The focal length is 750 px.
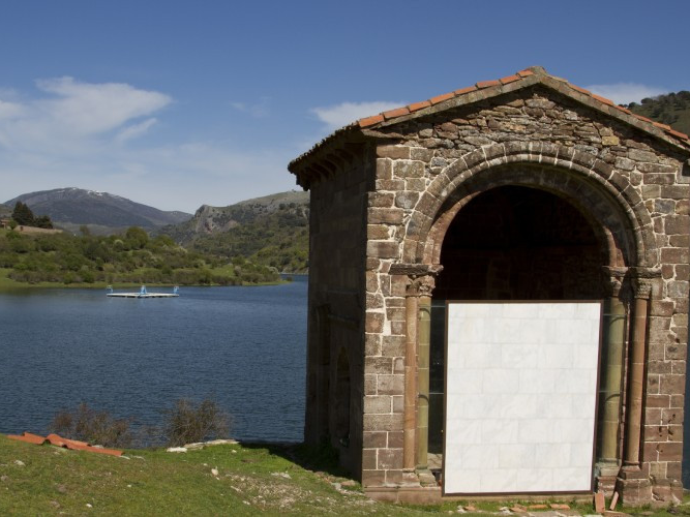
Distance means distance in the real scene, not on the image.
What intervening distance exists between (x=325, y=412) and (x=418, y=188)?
548 centimetres

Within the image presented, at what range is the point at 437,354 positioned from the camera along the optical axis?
1049cm

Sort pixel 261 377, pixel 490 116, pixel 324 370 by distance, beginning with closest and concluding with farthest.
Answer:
pixel 490 116, pixel 324 370, pixel 261 377

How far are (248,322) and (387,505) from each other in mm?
54945

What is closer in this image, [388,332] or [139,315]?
[388,332]

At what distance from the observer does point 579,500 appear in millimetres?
10783

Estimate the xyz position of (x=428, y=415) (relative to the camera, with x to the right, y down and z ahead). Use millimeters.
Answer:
(1164, 2181, 10436)

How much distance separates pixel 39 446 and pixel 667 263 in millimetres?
8935

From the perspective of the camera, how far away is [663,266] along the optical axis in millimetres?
10779

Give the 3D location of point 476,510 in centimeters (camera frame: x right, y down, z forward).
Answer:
(178, 342, 1019)

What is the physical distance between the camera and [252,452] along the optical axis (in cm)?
1319

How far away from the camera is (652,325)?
35.3 feet

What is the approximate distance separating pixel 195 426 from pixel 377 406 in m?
13.4

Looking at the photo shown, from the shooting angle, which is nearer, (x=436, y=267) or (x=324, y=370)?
(x=436, y=267)

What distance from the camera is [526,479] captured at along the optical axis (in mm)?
10710

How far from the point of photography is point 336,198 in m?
12.3

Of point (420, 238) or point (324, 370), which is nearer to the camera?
point (420, 238)

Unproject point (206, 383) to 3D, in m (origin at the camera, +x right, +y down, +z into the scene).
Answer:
(-6.39, 5.75, 34.33)

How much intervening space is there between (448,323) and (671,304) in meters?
3.26

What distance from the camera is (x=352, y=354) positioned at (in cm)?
1133

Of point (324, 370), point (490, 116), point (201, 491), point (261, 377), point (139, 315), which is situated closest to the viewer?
point (201, 491)

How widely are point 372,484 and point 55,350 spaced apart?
3878 cm

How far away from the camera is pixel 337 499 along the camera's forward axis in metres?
9.63
